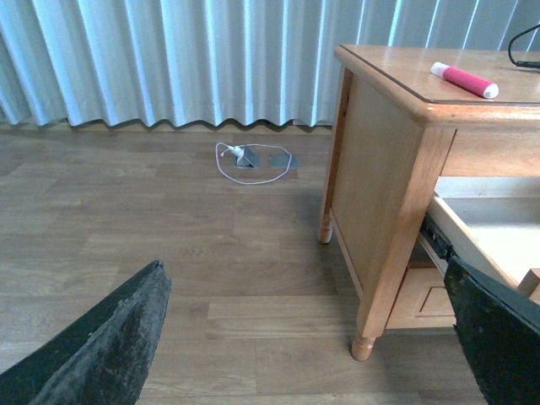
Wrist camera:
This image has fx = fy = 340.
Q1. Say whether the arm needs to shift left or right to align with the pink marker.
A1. I'm going with right.

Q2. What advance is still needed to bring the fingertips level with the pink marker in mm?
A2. 304 mm from the fingertips.

